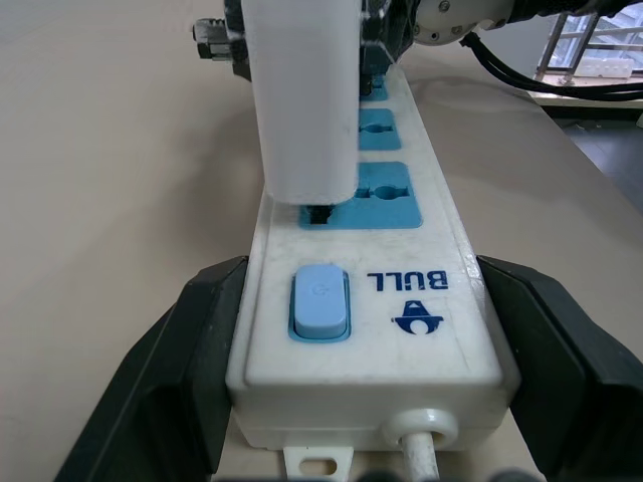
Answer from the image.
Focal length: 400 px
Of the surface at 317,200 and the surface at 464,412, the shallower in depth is the surface at 464,412.
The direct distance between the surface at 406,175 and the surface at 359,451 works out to 3 inches.
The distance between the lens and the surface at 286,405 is 3 inches.
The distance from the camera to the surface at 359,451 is 4 inches.
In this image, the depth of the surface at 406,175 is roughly 5 inches.
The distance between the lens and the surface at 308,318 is 3 inches.
